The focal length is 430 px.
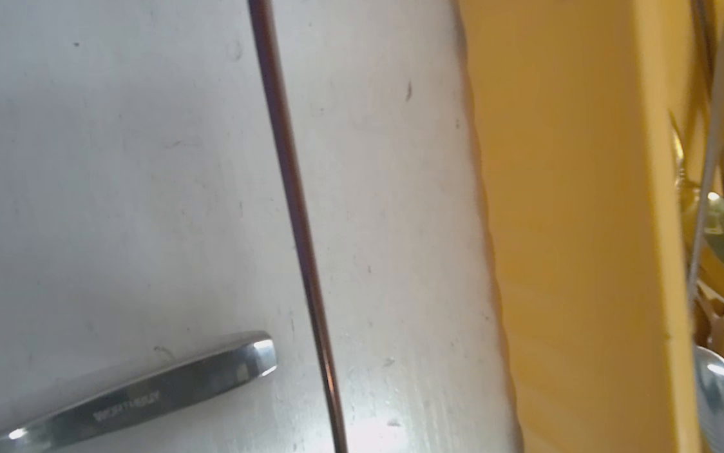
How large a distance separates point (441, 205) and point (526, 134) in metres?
0.03

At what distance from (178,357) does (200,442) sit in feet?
0.08

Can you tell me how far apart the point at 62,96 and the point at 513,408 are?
16.5 centimetres

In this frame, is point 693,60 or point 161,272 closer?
point 161,272

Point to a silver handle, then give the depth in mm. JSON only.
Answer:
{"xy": [134, 408], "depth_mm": 105}

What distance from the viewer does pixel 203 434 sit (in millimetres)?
115

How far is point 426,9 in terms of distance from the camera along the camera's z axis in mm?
142

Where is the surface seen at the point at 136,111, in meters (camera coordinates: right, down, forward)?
(-0.058, -0.027, 0.107)

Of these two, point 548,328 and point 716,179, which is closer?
point 548,328

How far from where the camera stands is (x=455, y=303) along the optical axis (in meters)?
0.15

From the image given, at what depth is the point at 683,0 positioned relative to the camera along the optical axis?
19.1cm

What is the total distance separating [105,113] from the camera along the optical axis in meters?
0.10

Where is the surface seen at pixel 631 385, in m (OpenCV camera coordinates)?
(0.057, 0.032, 0.098)

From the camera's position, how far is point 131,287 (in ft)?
0.35

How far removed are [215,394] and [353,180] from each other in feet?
0.23

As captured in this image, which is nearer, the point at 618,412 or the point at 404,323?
the point at 618,412

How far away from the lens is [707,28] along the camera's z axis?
194mm

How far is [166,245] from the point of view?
4.35 inches
